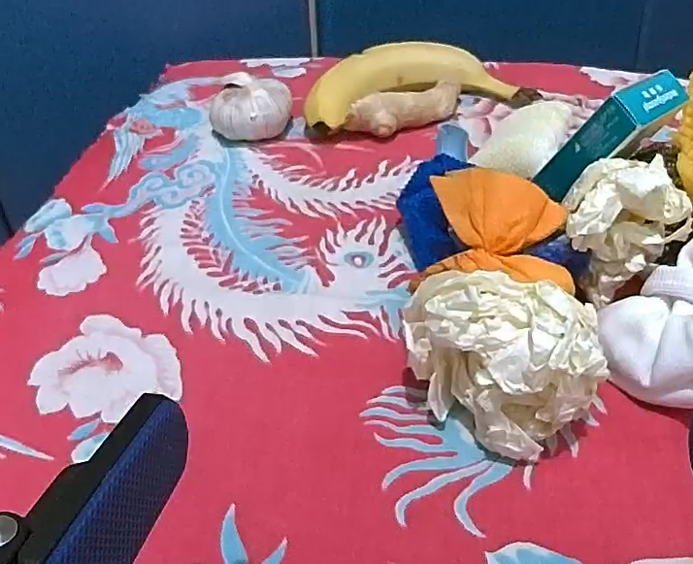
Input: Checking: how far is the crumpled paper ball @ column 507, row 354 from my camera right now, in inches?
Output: 6.9
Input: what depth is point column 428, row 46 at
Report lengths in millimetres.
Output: 407
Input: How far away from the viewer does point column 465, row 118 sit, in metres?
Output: 0.388
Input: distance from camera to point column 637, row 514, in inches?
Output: 6.8
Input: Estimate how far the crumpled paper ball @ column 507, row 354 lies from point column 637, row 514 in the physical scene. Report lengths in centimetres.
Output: 7.4
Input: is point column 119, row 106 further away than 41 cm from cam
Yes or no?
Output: Yes.
